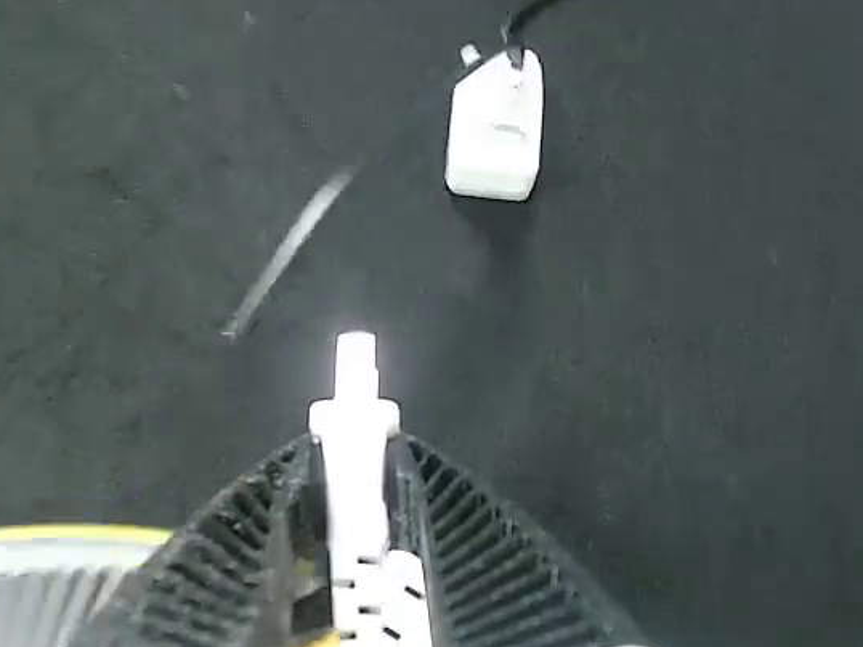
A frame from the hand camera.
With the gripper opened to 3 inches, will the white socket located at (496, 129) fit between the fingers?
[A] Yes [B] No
[A]
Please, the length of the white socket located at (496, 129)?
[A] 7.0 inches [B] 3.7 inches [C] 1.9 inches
[C]
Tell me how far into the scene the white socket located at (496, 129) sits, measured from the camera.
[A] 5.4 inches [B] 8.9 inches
[B]
